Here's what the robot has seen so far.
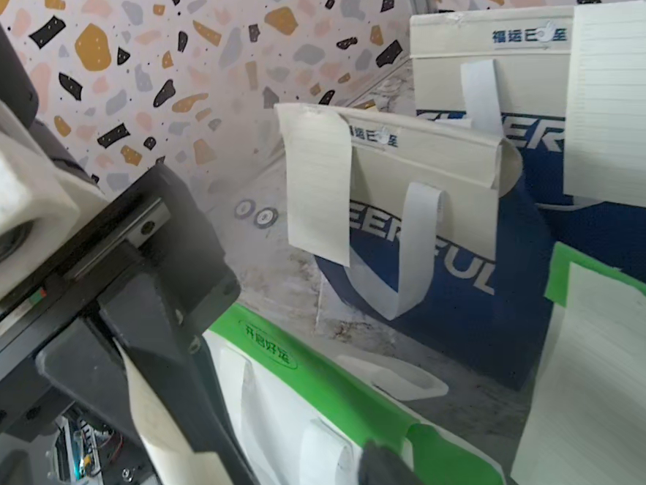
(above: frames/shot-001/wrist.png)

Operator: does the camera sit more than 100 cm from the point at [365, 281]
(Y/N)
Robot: N
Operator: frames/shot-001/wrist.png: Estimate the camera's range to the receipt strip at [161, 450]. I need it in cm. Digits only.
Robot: 13.2
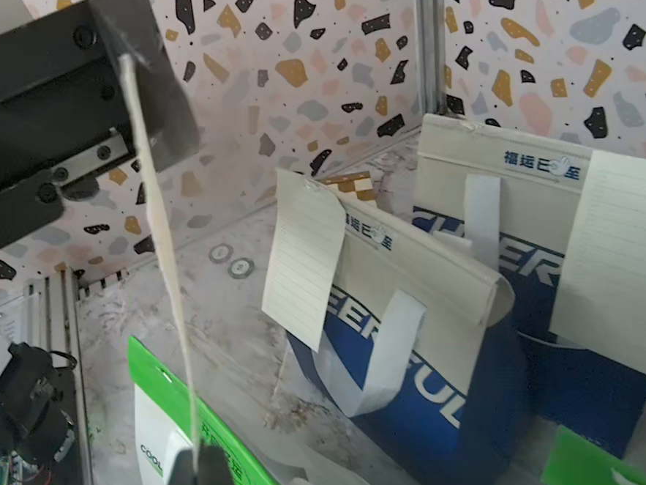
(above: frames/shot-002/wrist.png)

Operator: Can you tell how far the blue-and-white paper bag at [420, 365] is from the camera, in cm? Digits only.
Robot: 38.9
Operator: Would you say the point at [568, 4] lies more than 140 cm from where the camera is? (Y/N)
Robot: N
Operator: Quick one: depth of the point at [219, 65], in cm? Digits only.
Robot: 75.2
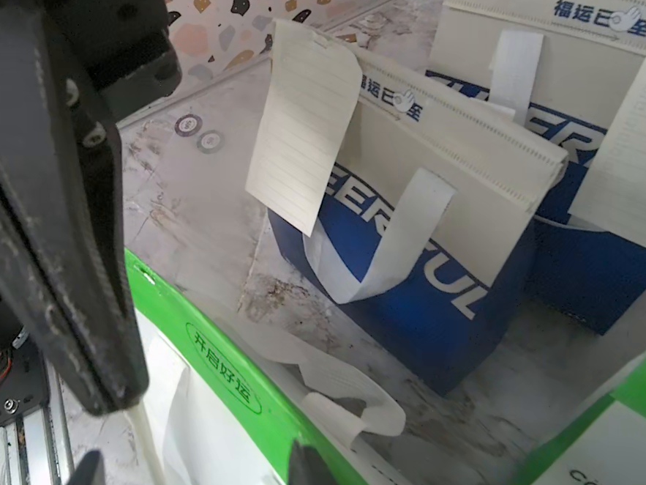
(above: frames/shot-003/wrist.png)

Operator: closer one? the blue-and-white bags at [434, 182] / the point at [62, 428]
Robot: blue-and-white bags at [434, 182]
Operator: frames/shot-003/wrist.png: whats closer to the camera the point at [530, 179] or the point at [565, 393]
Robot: point at [530, 179]
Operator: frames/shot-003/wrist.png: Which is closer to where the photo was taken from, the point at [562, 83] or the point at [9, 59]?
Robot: point at [9, 59]
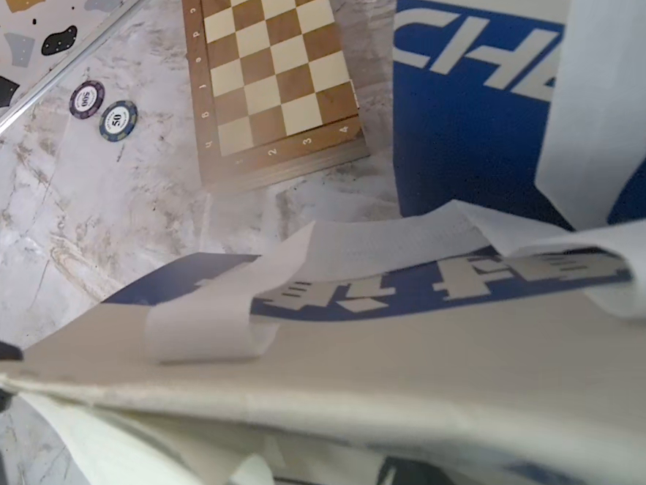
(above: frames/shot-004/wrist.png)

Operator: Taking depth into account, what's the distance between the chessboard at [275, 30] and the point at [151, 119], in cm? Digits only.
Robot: 13.3
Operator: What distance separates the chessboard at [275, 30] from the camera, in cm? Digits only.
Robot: 37.3
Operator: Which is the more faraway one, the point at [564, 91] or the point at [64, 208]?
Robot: point at [64, 208]
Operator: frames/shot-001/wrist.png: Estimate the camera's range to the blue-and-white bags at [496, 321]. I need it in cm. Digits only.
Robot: 42.0
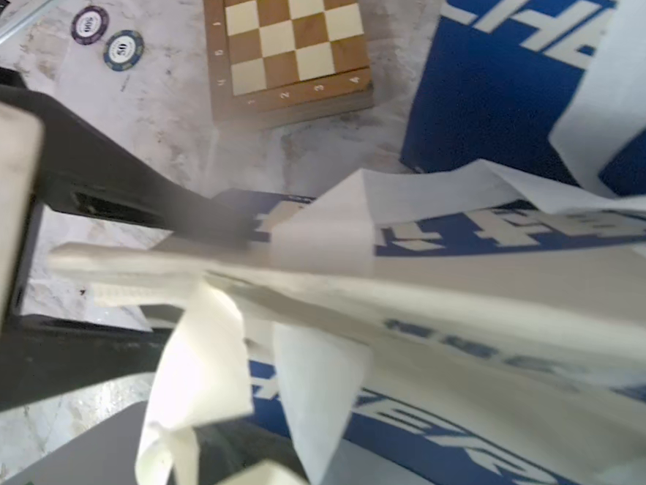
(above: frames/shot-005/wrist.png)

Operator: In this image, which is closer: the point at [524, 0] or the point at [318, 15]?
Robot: point at [524, 0]
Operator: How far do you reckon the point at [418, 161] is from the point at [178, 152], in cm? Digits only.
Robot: 18.9
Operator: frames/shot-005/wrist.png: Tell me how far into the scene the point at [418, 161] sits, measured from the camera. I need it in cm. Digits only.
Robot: 32.5
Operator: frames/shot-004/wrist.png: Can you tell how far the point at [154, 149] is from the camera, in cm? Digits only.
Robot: 40.4
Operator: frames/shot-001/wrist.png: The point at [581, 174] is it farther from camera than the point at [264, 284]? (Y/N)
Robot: N
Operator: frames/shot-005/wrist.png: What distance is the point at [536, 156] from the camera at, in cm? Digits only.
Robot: 25.2
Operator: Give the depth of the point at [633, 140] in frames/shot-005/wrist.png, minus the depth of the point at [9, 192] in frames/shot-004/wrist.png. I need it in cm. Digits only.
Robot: -20.5
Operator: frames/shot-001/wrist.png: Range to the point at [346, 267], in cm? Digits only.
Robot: 47.3
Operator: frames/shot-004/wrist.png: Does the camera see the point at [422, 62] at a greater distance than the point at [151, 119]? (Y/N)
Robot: N
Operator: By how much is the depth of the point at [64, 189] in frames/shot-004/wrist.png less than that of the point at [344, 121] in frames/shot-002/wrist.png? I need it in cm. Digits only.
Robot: 51.0
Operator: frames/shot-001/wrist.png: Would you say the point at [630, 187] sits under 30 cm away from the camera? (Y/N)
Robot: N
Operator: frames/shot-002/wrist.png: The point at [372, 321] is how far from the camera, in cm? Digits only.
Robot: 42.6
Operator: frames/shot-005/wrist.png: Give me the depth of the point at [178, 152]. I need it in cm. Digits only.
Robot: 39.1
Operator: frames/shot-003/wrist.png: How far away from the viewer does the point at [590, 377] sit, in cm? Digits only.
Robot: 48.6
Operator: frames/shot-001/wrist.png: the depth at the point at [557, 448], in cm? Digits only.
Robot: 30.8
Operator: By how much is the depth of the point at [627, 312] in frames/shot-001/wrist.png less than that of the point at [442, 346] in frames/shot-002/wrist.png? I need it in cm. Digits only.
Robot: 10.4
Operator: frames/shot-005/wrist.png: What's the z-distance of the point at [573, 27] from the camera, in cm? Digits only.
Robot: 20.0
